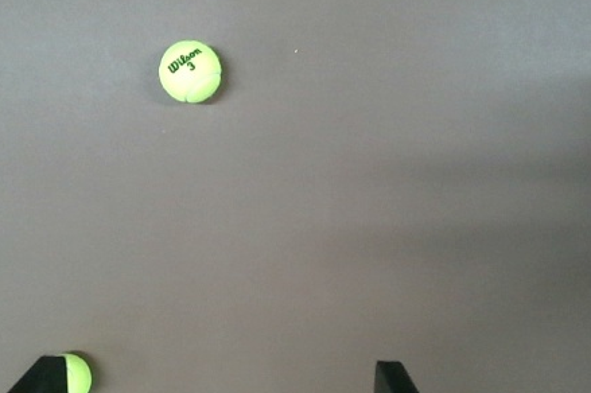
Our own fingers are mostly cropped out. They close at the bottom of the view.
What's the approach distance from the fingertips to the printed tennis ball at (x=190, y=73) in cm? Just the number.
41.7

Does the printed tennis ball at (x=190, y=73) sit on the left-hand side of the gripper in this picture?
Yes

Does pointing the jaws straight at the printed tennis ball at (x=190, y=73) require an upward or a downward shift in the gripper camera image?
up

